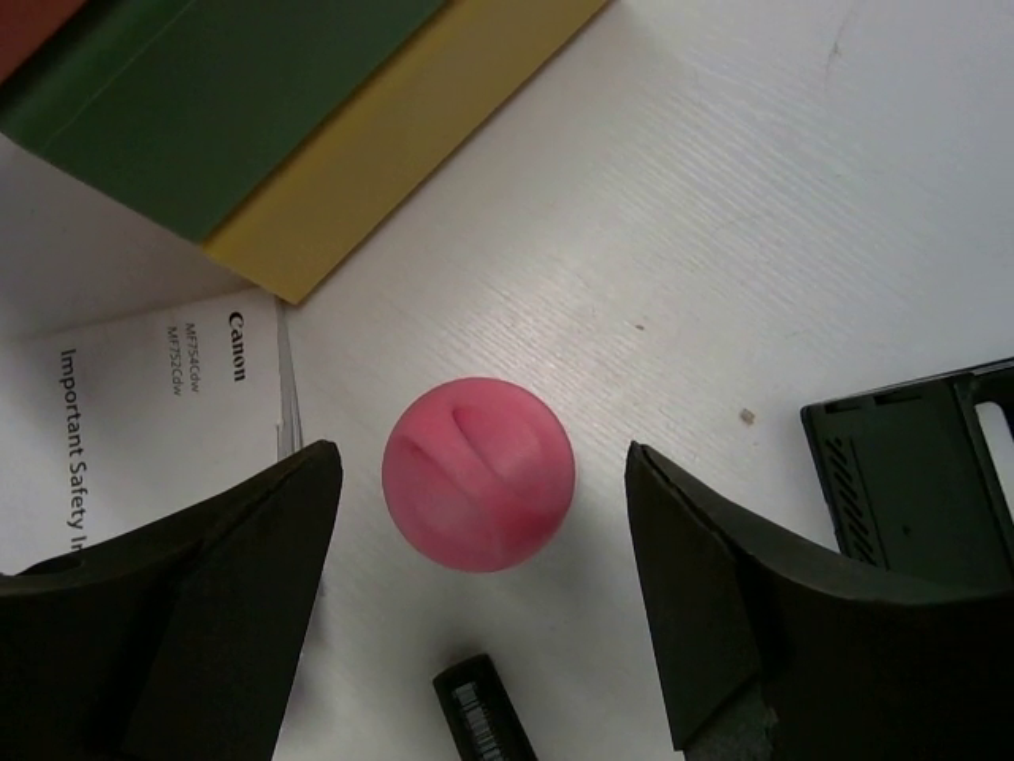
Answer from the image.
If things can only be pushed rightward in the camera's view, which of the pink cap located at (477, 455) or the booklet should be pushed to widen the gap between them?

The pink cap

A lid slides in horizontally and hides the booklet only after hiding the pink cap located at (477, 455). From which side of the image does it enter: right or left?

Right

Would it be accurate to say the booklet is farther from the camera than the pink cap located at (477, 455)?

Yes

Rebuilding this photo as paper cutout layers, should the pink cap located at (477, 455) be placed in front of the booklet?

Yes

